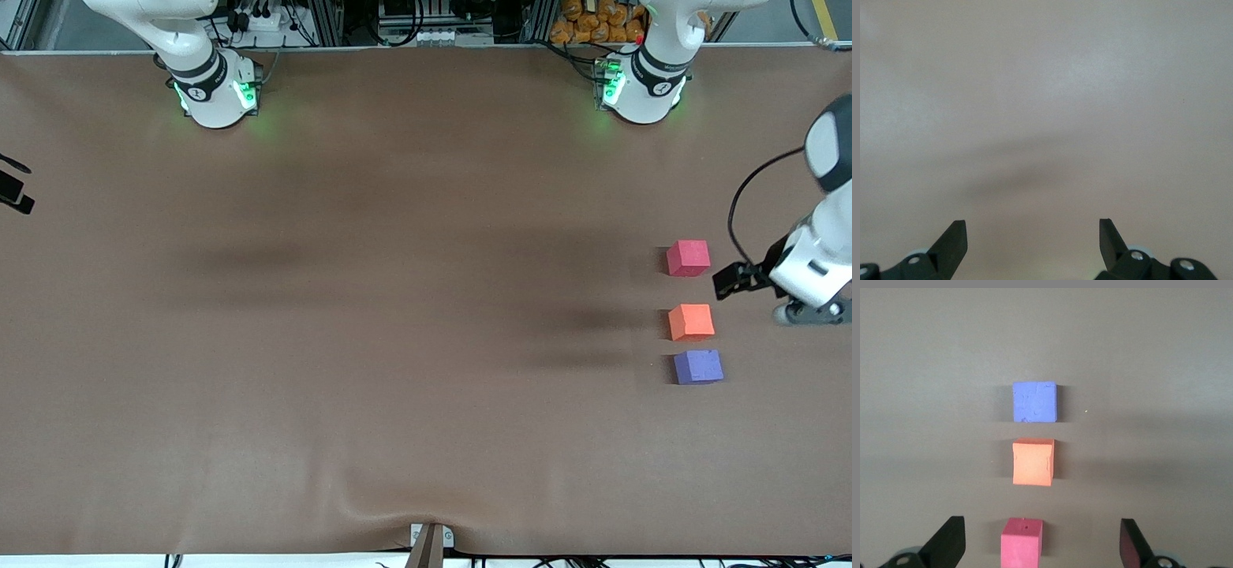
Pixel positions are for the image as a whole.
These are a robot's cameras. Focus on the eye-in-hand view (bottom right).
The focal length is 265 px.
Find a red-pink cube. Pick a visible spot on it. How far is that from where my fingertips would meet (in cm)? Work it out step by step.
Where the fingertips would meet: pixel (1042, 533), depth ≈ 16.4 cm
Red-pink cube: pixel (1021, 544), depth ≈ 41.6 cm
Ahead = object depth − fingertip depth = 41.6 − 16.4 = 25.2 cm
Right of the fingertips ≈ -5.0 cm
Down from the fingertips ≈ 11.4 cm
Total distance = √(ahead² + right² + down²) = √(25.2² + (-5.0)² + 11.4²) = 28.1 cm
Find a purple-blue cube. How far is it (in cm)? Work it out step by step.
Location: (1035, 402)
Edge pixels: (1013, 402), (1056, 402)
Apparent span = 1056 − 1013 = 43 px
Real span ≈ 6.3 cm
Distance = focal length × real span ÷ apparent span = 265 × 6.3 ÷ 43 = 38.8 cm
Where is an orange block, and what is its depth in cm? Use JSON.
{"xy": [1034, 462], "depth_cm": 39.7}
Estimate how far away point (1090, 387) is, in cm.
43.6
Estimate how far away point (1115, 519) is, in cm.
46.5
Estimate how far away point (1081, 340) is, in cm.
42.6
